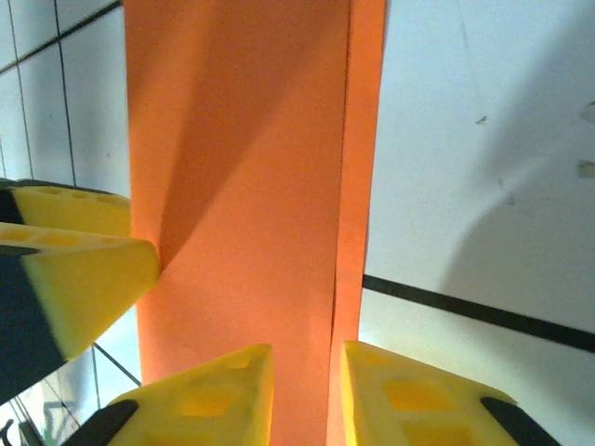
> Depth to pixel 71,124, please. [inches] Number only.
8.9
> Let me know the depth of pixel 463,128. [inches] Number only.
3.0
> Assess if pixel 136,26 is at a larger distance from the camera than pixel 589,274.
yes
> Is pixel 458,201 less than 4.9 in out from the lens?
yes
